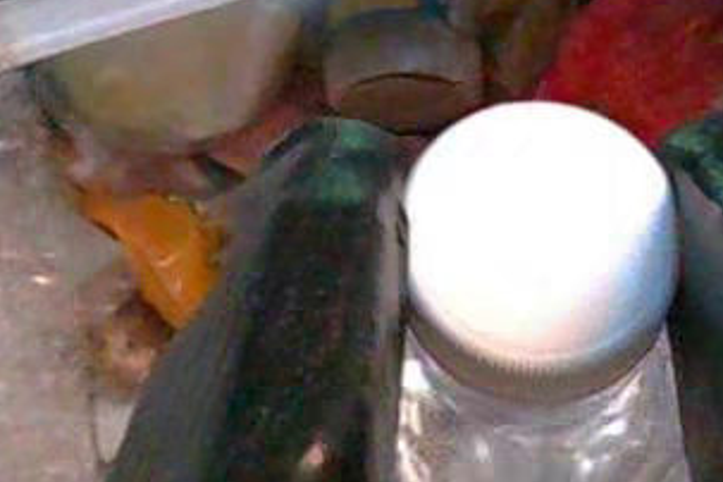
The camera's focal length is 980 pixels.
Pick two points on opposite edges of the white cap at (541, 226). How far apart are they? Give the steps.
Actual size ≈ 2.8 cm
Edge pixels: (536, 102), (548, 398)
Apparent size = √((548 - 536)² + (398 - 102)²) = 296 px
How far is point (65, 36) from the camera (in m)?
0.311
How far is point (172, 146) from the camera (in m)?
0.458
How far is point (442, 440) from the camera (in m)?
0.104
